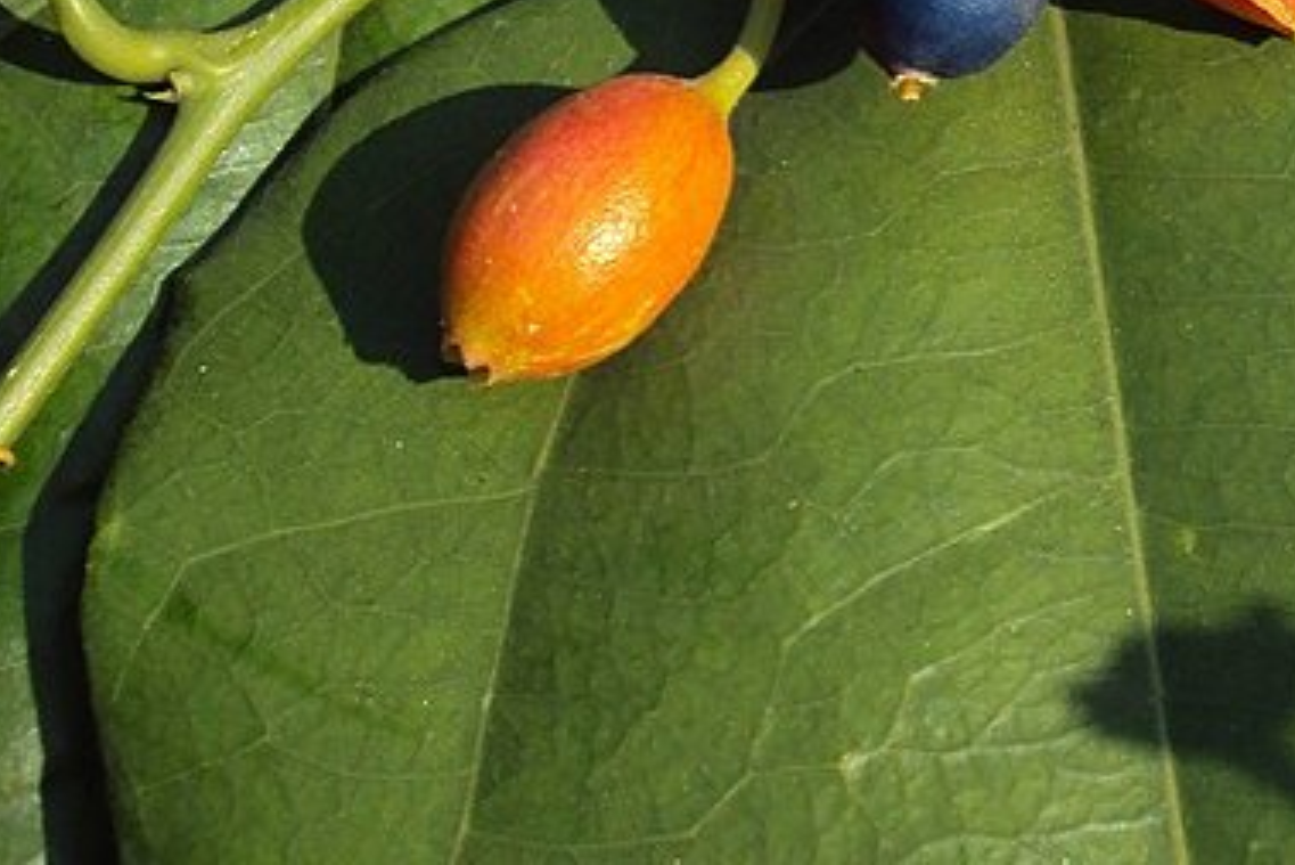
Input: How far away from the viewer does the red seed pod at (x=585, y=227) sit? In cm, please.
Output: 26.0
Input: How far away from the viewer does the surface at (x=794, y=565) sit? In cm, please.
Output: 26.6
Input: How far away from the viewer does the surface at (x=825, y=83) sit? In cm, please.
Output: 28.4
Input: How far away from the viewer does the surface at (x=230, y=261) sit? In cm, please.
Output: 28.2
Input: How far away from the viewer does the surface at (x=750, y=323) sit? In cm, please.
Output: 27.4
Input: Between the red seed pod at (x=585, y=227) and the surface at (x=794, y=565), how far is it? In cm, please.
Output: 2.3
